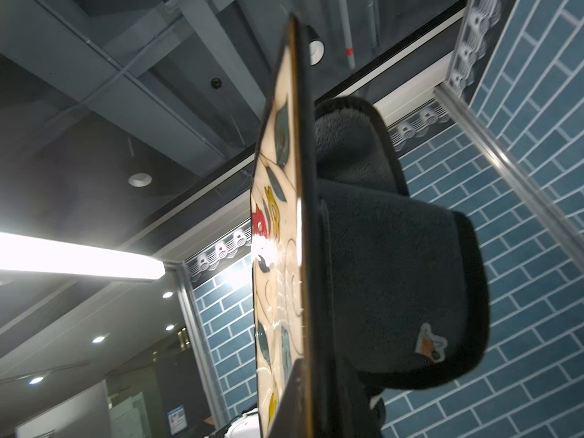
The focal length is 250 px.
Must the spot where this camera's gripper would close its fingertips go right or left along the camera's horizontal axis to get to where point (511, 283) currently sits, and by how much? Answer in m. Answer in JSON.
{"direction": "right", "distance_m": 0.524}

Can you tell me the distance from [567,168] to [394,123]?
402mm

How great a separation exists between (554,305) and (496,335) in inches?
5.69

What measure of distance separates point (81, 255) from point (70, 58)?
1.366m

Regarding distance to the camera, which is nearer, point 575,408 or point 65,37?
point 575,408

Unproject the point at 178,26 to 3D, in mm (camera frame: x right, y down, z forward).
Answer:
(-620, -992, 1470)

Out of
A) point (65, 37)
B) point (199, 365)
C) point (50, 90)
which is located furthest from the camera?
point (50, 90)

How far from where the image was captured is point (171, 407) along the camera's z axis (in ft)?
2.640

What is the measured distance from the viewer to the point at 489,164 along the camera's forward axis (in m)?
0.615

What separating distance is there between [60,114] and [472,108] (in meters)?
2.232

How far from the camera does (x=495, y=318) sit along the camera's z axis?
0.535 metres

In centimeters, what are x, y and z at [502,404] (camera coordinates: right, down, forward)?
(47.6, 39.2, 49.5)

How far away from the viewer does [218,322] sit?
2.539 ft

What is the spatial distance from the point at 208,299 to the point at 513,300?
839 millimetres

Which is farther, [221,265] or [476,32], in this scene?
[221,265]

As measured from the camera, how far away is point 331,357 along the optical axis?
0.237 ft

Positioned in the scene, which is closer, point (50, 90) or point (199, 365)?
point (199, 365)

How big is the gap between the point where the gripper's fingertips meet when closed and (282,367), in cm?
4.5

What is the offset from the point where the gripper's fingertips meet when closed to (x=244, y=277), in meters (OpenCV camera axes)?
(-0.152, 0.119, 0.683)

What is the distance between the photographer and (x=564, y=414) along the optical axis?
1.486 feet

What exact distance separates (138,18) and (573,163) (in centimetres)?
189.2

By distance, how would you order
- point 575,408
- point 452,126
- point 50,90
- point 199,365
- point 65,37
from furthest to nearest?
1. point 50,90
2. point 65,37
3. point 199,365
4. point 452,126
5. point 575,408

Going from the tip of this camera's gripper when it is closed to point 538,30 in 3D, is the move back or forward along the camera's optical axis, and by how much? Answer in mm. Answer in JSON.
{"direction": "forward", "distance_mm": 301}

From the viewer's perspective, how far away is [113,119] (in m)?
1.732

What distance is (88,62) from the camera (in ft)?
4.815

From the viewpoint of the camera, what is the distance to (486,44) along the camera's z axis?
1.635ft

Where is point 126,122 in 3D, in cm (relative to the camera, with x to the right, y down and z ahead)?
(-108.4, -59.5, 177.1)
